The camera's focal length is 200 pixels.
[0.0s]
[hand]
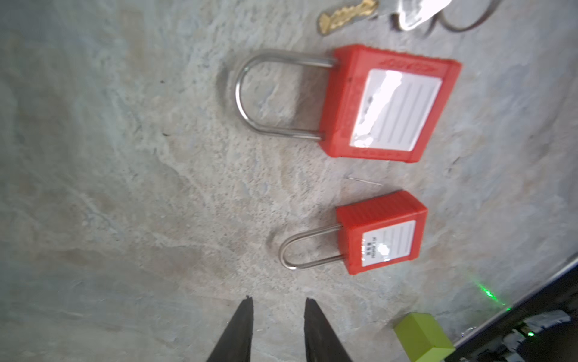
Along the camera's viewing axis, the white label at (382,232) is twelve centimetres out.
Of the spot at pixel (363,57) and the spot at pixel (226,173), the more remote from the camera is the spot at pixel (226,173).
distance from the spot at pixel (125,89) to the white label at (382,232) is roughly fourteen centimetres
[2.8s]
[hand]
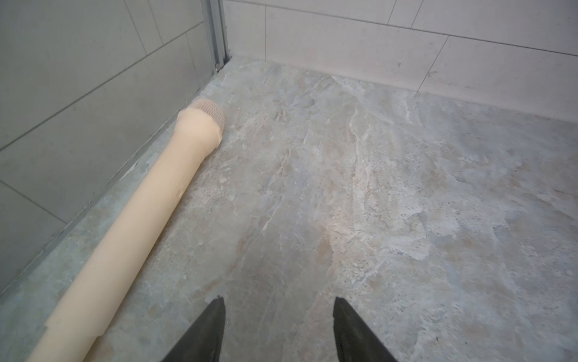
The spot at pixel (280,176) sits twenty-three centimetres from the camera.
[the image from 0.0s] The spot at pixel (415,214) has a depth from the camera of eleven centimetres.
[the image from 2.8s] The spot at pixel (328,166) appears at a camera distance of twenty-four centimetres.
